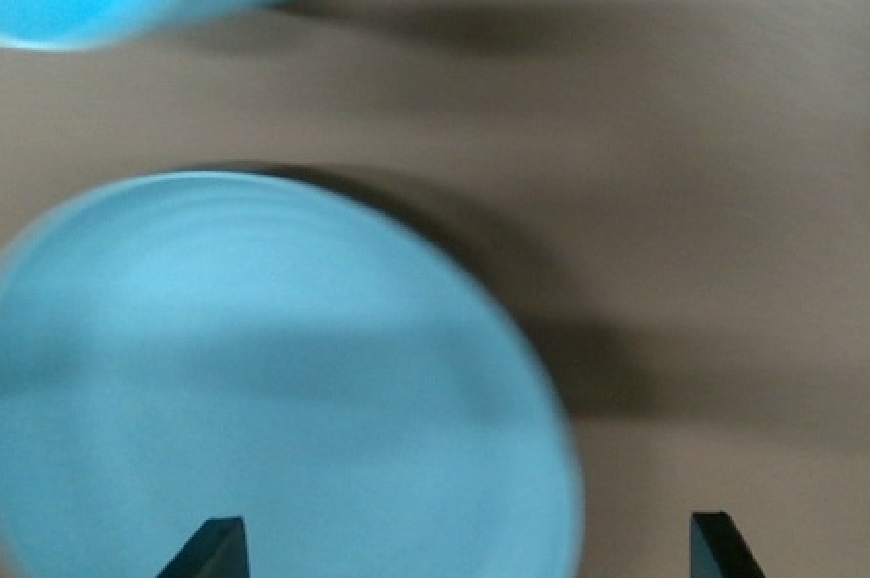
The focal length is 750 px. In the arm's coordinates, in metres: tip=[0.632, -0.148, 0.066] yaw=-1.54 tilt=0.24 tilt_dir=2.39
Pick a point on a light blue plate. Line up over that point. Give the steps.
Light blue plate: pixel (195, 346)
Going straight down, the gripper lands at: (519, 389)
Offset right in the picture ≈ -0.108 m
Offset up in the picture ≈ 0.006 m
Picture right, in the arm's axes = (cos(yaw), sin(yaw)) = (cos(-1.54), sin(-1.54)) = (0.031, -1.000)
Picture up, in the arm's axes = (-sin(yaw), cos(yaw)) = (1.000, 0.031)
Move = offset right · picture right + offset up · picture up = -0.108 · (0.031, -1.000) + 0.006 · (1.000, 0.031) = (0.003, 0.108) m
Goal = tip + move = (0.632, -0.148) + (0.003, 0.108) = (0.635, -0.040) m
Distance to move = √(0.003² + 0.108²) = 0.108 m
Lined up before the move (within 0.02 m)? 0.108 ≥ 0.02, so no
